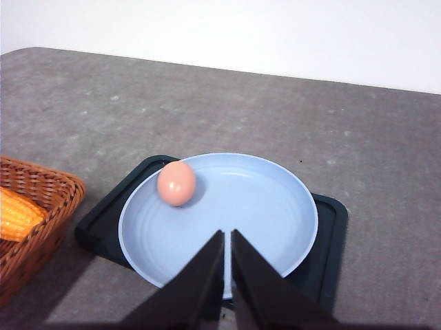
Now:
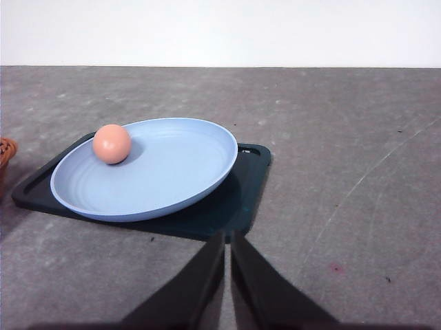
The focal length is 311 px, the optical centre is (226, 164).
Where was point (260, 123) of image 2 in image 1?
[329, 163]
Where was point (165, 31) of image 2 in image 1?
[224, 32]
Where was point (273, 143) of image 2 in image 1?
[347, 194]
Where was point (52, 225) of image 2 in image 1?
[117, 279]
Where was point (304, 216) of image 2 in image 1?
[392, 310]
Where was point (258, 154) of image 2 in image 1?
[334, 212]
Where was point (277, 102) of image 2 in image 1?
[346, 133]
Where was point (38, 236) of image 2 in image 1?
[105, 293]
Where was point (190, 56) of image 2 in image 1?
[247, 60]
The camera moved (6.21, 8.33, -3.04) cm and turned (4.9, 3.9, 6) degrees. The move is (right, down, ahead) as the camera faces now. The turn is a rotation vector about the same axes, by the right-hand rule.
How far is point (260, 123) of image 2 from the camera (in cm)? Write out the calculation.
Match in image 1: (329, 163)
Lens distortion: small
With the camera's turn undone = (329, 163) rotated by (-4.9, -3.9, -6) degrees = (307, 180)
Disparity in y = 180 - 123 = 57 px
Pixels from centre = 180 - 164 = 16 px
Depth = (focal length * move down - pixels from centre * move ahead) / disparity = (311 * 8.33 - 16 * (-3.04)) / 57 = (2590.63 - (-48.64)) / 57 = 2639.27 / 57 = 46.3 cm
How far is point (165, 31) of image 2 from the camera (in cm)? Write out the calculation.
Match in image 1: (224, 32)
Lens distortion: small
With the camera's turn undone = (224, 32) rotated by (-4.9, -3.9, -6) degrees = (191, 64)
Disparity in y = 64 - 31 = 33 px
Pixels from centre = 64 - 164 = -100 px
Depth = (focal length * move down - pixels from centre * move ahead) / disparity = (311 * 8.33 - (-100) * (-3.04)) / 33 = (2590.63 - 304) / 33 = 2286.63 / 33 = 69.3 cm
